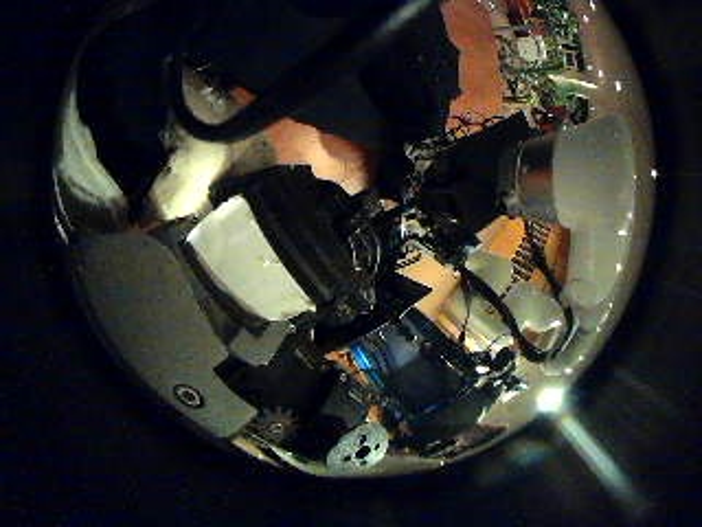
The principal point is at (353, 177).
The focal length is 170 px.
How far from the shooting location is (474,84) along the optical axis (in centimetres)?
40.4

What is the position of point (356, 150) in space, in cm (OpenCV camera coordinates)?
(0.5, -4.9, 29.3)

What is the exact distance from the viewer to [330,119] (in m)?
0.248

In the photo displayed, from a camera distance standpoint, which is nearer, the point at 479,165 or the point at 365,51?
the point at 365,51

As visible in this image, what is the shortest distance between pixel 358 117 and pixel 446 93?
25.4 centimetres

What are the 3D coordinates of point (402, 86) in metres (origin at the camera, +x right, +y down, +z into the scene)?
(0.094, -0.175, 0.287)

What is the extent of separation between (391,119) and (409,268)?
7.027ft

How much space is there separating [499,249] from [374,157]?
5314 mm

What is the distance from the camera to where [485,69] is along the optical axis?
41.8 cm

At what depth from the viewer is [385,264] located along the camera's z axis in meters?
0.511

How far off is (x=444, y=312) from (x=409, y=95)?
543.6 centimetres

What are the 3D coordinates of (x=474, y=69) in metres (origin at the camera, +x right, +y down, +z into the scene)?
(0.388, -0.347, 0.389)

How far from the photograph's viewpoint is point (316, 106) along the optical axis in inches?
9.10

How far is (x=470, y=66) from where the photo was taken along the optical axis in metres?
0.375

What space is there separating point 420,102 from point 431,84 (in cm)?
5.7

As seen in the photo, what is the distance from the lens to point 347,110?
10.07 inches

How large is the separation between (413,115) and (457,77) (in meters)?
0.203

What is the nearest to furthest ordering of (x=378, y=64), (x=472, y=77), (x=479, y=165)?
(x=479, y=165) < (x=378, y=64) < (x=472, y=77)

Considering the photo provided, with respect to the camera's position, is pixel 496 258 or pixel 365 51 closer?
pixel 365 51

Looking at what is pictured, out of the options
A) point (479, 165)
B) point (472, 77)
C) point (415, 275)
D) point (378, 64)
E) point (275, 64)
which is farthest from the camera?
point (415, 275)

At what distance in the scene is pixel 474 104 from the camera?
16.74 inches

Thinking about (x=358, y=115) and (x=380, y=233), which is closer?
(x=358, y=115)

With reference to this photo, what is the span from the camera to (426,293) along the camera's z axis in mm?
385
